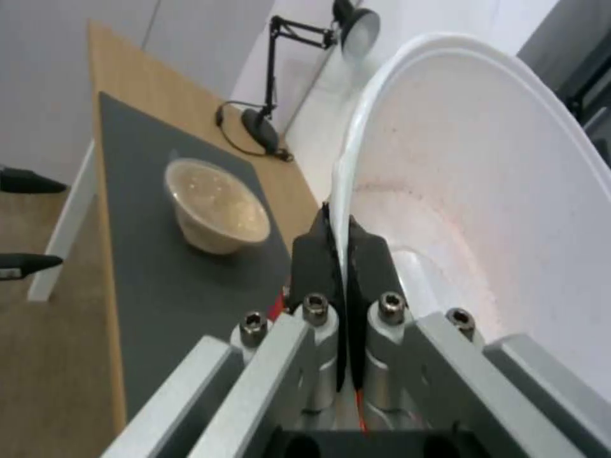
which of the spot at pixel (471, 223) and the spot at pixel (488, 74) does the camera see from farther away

spot at pixel (471, 223)

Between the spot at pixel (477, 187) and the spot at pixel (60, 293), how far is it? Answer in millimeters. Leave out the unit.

1403

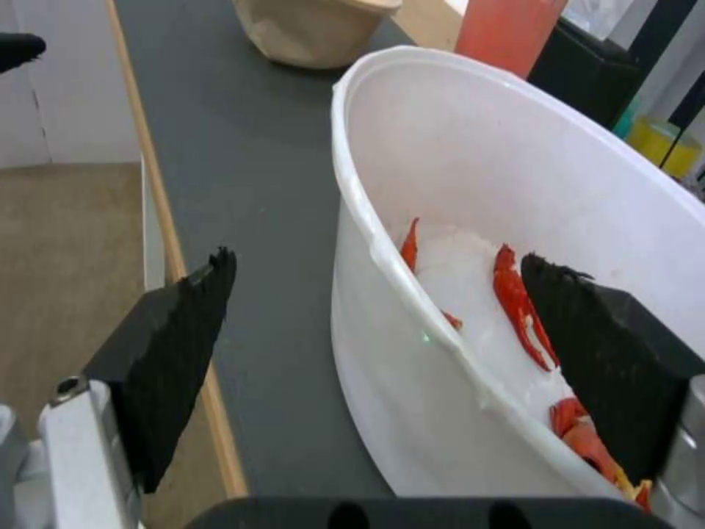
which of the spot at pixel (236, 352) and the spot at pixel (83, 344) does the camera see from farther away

spot at pixel (83, 344)

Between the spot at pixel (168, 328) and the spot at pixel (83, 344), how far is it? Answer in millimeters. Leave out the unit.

1102

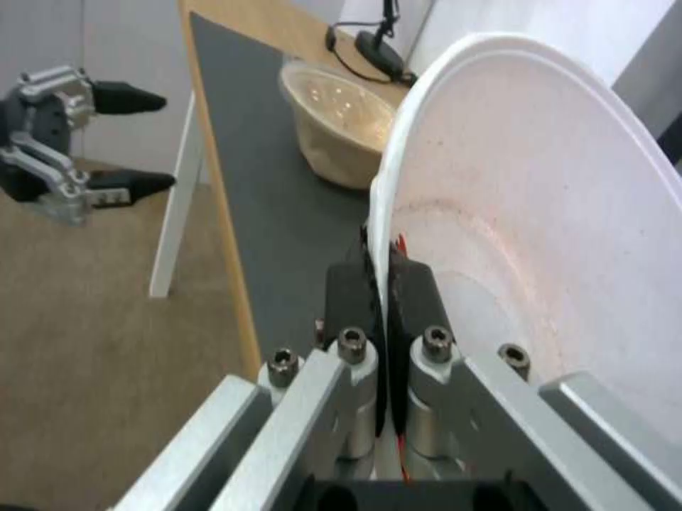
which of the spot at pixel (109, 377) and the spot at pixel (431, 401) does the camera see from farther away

spot at pixel (109, 377)

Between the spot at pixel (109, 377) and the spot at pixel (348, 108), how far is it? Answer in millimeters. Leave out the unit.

877

